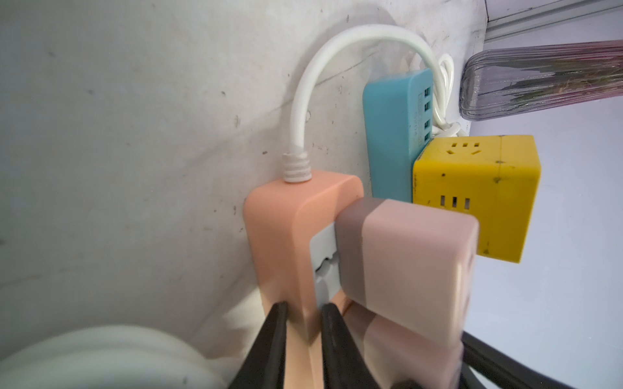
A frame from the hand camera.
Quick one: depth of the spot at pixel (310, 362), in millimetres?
approximately 89 mm
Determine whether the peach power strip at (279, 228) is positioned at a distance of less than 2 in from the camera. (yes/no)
no
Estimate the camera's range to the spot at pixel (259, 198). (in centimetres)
approximately 9.0 cm
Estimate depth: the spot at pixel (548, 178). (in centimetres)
approximately 44.4 cm
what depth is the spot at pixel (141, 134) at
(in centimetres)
approximately 6.5 cm
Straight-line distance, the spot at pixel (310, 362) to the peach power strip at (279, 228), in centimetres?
approximately 5.4 cm
